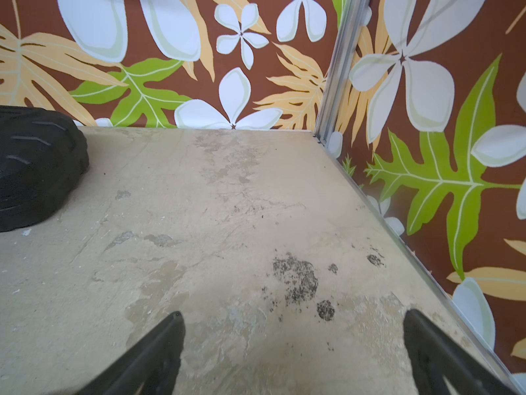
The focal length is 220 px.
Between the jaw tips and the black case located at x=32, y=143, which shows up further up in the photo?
In the photo, the black case located at x=32, y=143 appears further up.
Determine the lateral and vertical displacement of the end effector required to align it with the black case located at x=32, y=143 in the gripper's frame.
Move 26.6 cm left and 3.3 cm up.
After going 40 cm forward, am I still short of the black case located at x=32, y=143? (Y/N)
N
